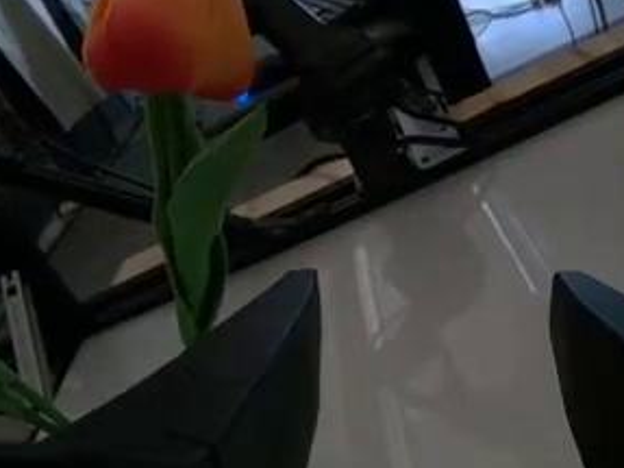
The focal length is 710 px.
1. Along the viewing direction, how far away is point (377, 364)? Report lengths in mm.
Point (377, 364) sits about 495 mm away.
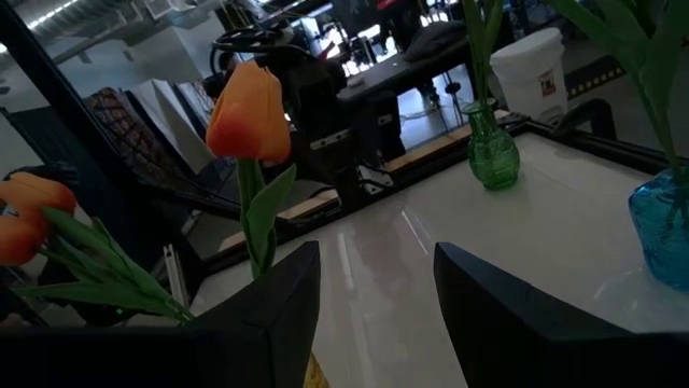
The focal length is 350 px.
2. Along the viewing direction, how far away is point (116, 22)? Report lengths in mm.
Point (116, 22) sits about 4375 mm away.
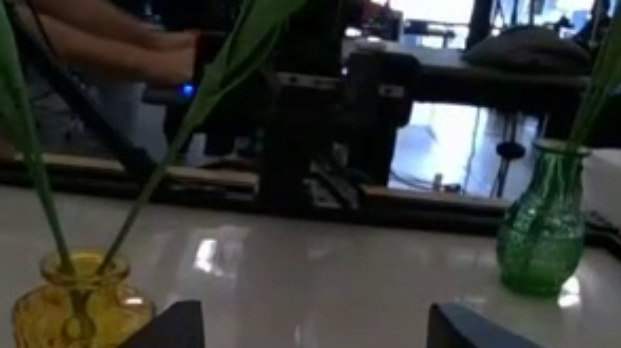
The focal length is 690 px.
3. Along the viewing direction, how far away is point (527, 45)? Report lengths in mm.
Point (527, 45) sits about 1229 mm away.
